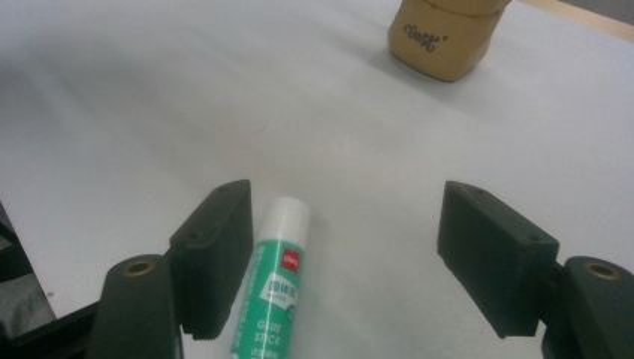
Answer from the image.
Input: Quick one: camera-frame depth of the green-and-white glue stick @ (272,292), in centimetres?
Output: 14.3 cm
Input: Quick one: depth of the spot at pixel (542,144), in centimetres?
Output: 23.6 cm
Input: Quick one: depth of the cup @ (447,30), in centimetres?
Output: 24.3 cm
